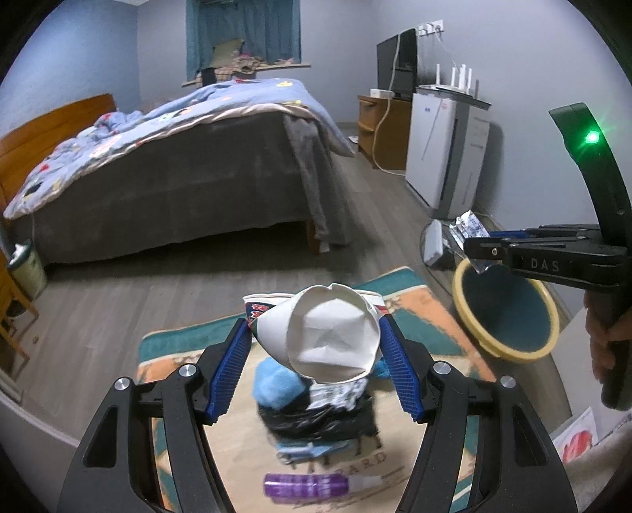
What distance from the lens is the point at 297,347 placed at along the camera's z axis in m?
0.10

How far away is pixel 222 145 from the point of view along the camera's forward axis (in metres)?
0.60

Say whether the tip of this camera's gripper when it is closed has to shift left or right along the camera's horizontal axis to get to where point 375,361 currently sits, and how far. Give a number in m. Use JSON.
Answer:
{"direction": "right", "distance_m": 0.029}

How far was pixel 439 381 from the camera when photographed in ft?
0.21

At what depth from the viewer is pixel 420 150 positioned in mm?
1040

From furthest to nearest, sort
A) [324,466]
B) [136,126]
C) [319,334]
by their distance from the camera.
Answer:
[136,126] > [324,466] > [319,334]

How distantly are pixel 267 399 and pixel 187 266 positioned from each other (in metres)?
0.74

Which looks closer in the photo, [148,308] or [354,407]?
[354,407]

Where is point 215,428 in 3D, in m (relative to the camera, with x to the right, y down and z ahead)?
(-0.129, 0.216, 0.237)

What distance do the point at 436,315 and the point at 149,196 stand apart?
33.76 inches

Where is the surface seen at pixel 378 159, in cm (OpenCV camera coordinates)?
(41.5, -67.6, 148.4)

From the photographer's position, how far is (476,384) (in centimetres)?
6.5

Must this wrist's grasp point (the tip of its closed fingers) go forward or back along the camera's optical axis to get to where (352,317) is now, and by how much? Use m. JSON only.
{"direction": "back", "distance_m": 0.021}

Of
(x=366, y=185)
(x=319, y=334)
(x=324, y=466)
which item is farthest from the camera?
(x=366, y=185)

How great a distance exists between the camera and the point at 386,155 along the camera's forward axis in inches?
57.47

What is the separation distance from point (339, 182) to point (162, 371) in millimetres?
1284

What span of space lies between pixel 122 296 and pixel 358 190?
48.28 inches

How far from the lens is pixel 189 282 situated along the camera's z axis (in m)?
0.76

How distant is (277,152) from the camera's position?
2.036ft

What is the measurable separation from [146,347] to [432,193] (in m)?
1.16

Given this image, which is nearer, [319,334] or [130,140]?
[319,334]

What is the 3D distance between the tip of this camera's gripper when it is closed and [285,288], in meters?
0.62

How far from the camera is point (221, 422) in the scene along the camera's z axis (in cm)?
24.4

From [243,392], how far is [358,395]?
6.08 inches

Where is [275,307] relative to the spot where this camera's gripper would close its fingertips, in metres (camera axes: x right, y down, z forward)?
(-0.019, -0.013, -0.021)

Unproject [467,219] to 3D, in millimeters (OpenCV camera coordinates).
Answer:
(139, -38, 190)

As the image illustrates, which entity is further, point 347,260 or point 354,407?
point 347,260
